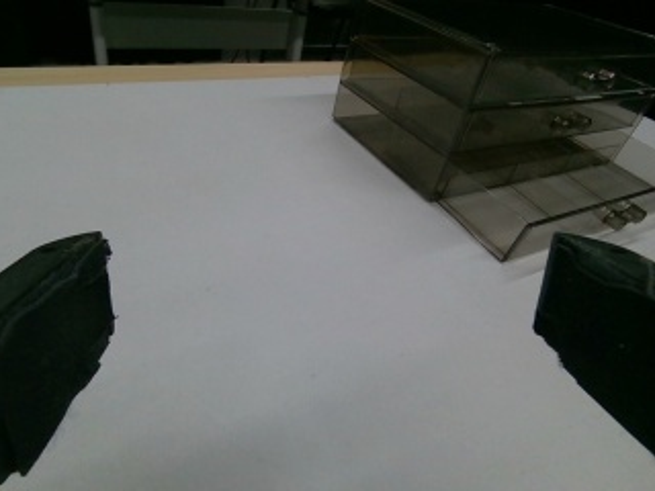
- From where the camera stands, is the spot at column 254, row 260 or the spot at column 484, row 181 closer?
- The spot at column 254, row 260.
- From where the camera stands, is the spot at column 203, row 152 or the spot at column 58, row 432 closer?
- The spot at column 58, row 432.
- From where the camera stands, is the spot at column 643, row 375 or the spot at column 162, row 162 closer?
- The spot at column 643, row 375.
- Work out how far the spot at column 381, row 334 is from the camera's viewpoint. I need it in cm.
- 21.9 centimetres.
- What's the as-the-crow-flies distance from the spot at column 58, row 432 to the spot at column 203, row 152, in cm?
- 21.4 centimetres.
- Distance between the spot at column 643, row 375 and the spot at column 484, row 181 please
I need it in cm.
- 27.9 centimetres.
